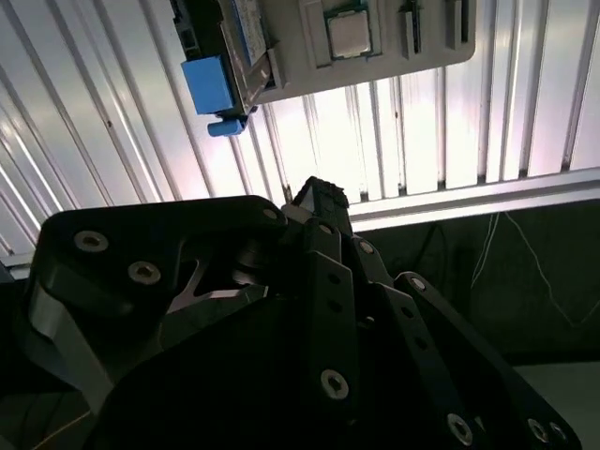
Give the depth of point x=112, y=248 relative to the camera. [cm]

Roughly 7.4 centimetres.

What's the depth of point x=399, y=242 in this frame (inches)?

Estimated at 55.3 inches.

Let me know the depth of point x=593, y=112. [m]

About 0.339 metres.

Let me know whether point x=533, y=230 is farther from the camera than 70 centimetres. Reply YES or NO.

YES

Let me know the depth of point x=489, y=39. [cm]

Somewhere near 31.2 centimetres.

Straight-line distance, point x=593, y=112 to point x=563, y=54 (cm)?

Approximately 6.7 centimetres.

